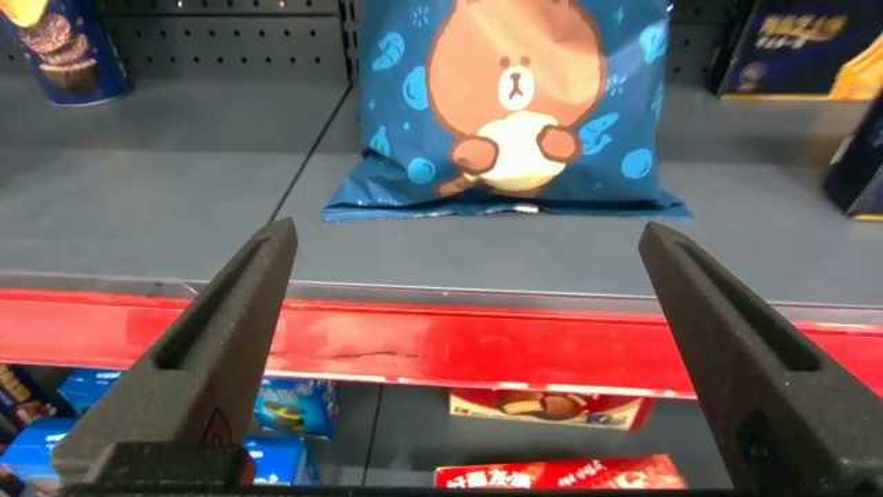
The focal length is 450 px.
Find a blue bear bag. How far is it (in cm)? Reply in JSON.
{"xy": [513, 90], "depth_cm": 21.2}
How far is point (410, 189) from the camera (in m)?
0.242
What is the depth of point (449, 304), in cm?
21.1
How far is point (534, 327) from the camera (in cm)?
20.5
